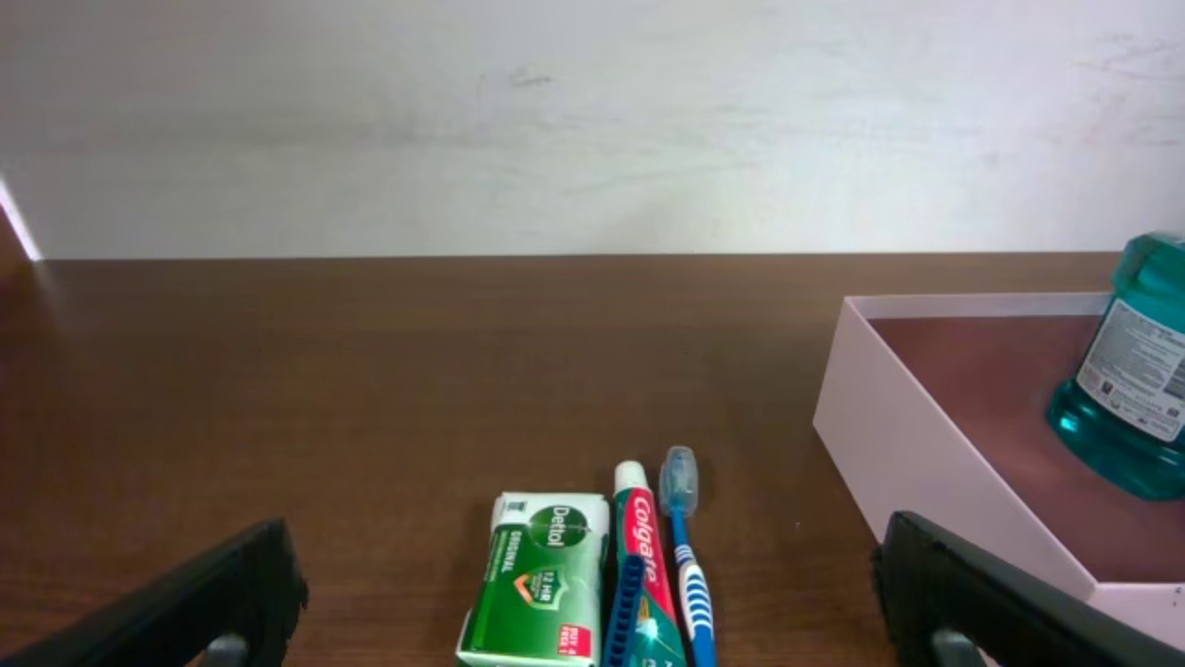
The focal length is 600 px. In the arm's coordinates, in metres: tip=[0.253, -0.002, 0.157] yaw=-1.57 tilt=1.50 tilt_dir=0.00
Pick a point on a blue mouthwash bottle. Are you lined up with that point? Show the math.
Blue mouthwash bottle: pixel (1117, 410)
Going straight down, the gripper lands: below the picture
Gap right in the picture ≈ 0.290 m
Gap up in the picture ≈ 0.199 m
Picture right, in the arm's axes = (cos(yaw), sin(yaw)) = (cos(-1.57), sin(-1.57)) = (0.001, -1.000)
Picture up, in the arm's axes = (-sin(yaw), cos(yaw)) = (1.000, 0.001)
Move = gap right · picture right + gap up · picture up = 0.290 · (0.001, -1.000) + 0.199 · (1.000, 0.001) = (0.199, -0.290) m
New position = tip + move = (0.253, -0.002) + (0.199, -0.290) = (0.452, -0.292) m
Length of the move = √(0.199² + (-0.290)²) = 0.352 m
Lined up (within 0.02 m)? 0.352 ≥ 0.02, so no
